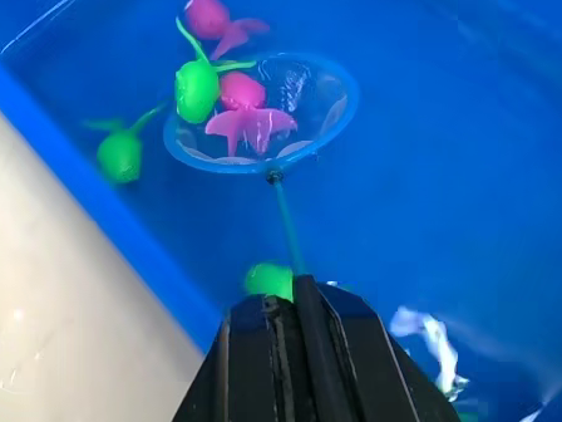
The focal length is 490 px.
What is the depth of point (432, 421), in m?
0.060
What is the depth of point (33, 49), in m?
0.234
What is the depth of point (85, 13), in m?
0.232
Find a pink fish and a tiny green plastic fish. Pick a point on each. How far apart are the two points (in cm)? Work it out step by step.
Pink fish: pixel (245, 118), depth ≈ 18.2 cm
Tiny green plastic fish: pixel (197, 77), depth ≈ 18.2 cm
Gap across the image ≈ 2.4 cm
Depth gap = 18.2 - 18.2 = 0.0 cm
Straight-line distance = √(gap across the image² + depth gap²) = √(2.4² + 0.0²) = 2.4 cm
